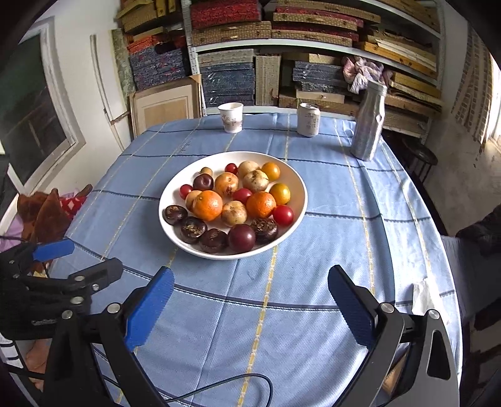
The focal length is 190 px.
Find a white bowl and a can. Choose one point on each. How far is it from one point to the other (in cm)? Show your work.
White bowl: pixel (216, 161), depth: about 40.4 cm
Can: pixel (308, 113), depth: about 45.6 cm
Gap across the image: about 27.9 cm
Depth gap = 45.6 - 40.4 = 5.2 cm
Straight-line distance = sqrt(gap across the image^2 + depth gap^2) = sqrt(27.9^2 + 5.2^2) = 28.4 cm
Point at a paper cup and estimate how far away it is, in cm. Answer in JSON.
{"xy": [232, 112], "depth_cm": 49.3}
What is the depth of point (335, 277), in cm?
10.3
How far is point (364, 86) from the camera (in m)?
0.884
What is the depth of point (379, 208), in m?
0.310
